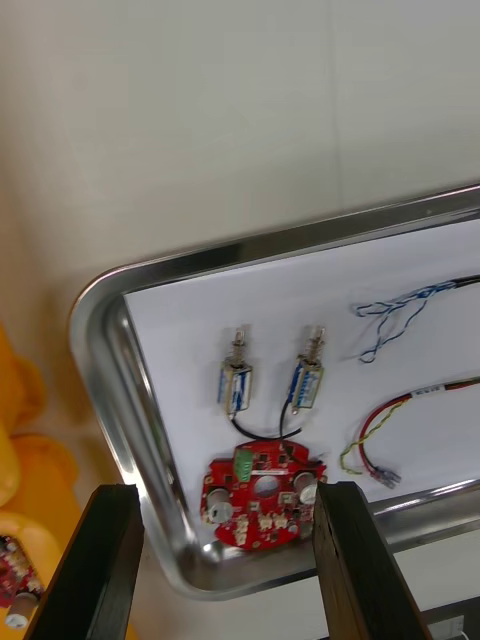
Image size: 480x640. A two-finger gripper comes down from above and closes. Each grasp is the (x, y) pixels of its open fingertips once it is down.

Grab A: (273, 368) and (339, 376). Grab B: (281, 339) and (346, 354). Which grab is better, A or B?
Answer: A

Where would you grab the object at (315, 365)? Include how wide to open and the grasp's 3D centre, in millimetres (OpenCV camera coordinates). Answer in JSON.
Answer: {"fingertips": [[267, 368], [341, 386]], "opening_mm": 53, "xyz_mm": [48, 44, 254]}

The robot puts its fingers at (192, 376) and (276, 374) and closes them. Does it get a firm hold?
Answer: Yes

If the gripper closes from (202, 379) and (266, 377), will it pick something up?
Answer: Yes

